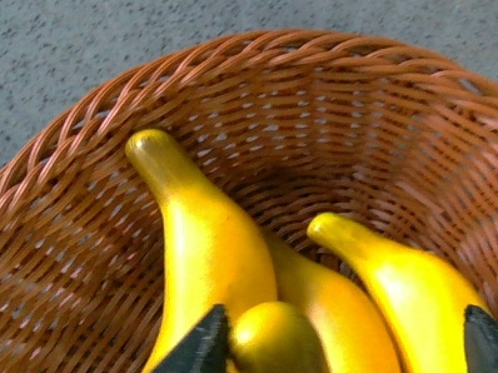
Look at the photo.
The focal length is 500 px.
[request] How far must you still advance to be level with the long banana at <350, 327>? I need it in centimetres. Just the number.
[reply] 5.5
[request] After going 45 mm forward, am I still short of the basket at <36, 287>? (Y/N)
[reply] Y.
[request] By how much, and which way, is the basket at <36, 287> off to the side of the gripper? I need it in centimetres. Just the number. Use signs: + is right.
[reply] -10.7
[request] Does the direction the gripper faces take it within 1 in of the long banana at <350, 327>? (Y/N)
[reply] N.
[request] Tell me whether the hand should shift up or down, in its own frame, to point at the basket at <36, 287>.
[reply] down
